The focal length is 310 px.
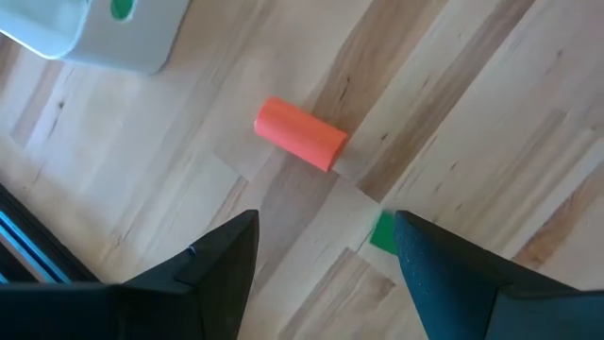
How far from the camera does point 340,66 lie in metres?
0.221

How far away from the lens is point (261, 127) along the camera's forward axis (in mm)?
214

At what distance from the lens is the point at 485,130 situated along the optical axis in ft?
0.652

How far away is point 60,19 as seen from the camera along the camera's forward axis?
0.934 ft

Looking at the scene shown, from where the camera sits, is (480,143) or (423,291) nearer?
(423,291)

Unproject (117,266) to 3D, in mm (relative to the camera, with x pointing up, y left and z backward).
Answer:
(-89, 177, -286)

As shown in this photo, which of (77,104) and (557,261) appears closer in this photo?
(557,261)

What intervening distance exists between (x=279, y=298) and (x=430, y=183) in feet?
0.479

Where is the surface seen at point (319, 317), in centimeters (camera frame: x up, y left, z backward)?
(-11.3, -1.2, -23.6)

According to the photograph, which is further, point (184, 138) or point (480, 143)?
point (184, 138)

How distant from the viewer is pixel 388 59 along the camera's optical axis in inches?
8.36

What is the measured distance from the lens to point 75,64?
0.943 feet

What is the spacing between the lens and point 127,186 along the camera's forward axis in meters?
0.278

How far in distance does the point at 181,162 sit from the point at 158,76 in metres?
0.078

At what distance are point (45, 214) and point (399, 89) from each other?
1.175 ft

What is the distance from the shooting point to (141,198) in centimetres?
27.5

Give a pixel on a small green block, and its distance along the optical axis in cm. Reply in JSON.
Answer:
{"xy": [384, 232], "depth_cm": 20.6}

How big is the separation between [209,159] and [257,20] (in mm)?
117
